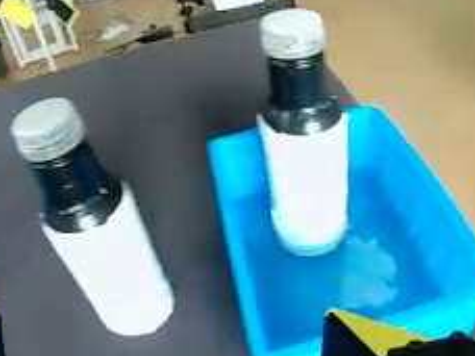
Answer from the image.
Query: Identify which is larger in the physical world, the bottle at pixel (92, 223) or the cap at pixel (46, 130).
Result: bottle
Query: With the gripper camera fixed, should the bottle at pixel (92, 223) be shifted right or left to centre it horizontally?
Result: right
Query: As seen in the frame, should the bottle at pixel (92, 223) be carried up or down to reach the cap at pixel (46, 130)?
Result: up
